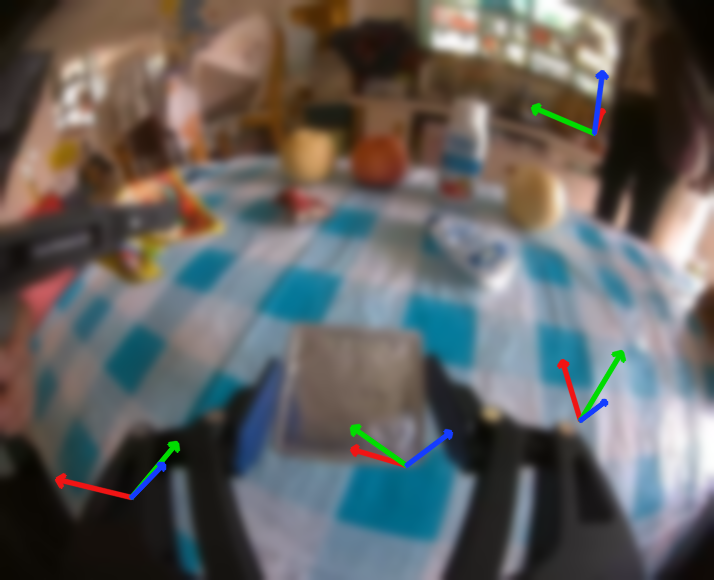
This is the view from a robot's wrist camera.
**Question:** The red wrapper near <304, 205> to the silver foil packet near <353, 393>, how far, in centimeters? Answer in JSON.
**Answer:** {"estimate_cm": 22.3}

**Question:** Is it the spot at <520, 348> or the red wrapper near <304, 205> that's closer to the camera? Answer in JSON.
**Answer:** {"estimate": "spot at <520, 348>"}

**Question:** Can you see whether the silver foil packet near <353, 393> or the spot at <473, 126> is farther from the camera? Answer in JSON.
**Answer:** {"estimate": "spot at <473, 126>"}

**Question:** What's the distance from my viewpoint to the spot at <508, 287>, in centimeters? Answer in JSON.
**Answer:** {"estimate_cm": 21.6}

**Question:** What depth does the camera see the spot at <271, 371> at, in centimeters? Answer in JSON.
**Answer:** {"estimate_cm": 10.0}

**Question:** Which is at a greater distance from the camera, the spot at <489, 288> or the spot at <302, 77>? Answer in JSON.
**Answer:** {"estimate": "spot at <302, 77>"}

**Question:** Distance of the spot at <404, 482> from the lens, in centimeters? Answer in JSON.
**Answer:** {"estimate_cm": 11.9}

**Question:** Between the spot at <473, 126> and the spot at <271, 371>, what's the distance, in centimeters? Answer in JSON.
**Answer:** {"estimate_cm": 29.4}

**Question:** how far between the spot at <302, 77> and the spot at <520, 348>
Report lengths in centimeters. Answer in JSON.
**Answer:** {"estimate_cm": 151.0}

